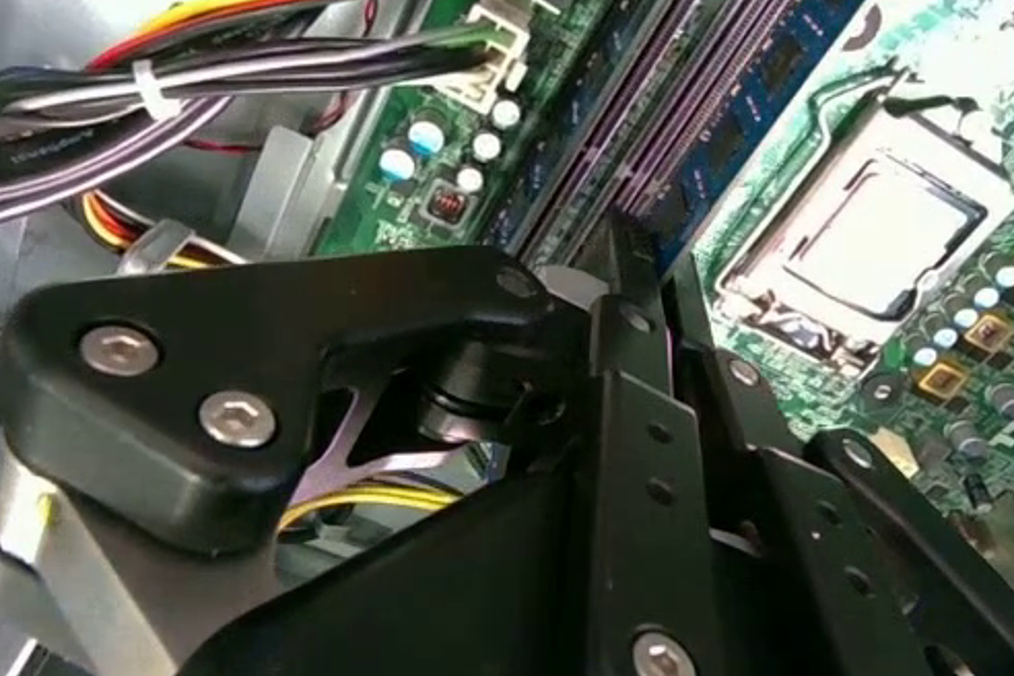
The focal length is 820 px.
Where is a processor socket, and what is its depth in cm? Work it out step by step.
Position in the image: (901, 203)
Endpoints: (779, 339), (956, 141)
Apparent size = √((956 − 779)² + (339 − 141)²) = 266 px
True size ≈ 6.5 cm
Distance from the camera = focal length × true size / apparent size = 820 × 6.5 / 266 = 20.0 cm
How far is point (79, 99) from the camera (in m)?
0.123
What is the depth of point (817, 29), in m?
0.142
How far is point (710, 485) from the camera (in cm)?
11.4
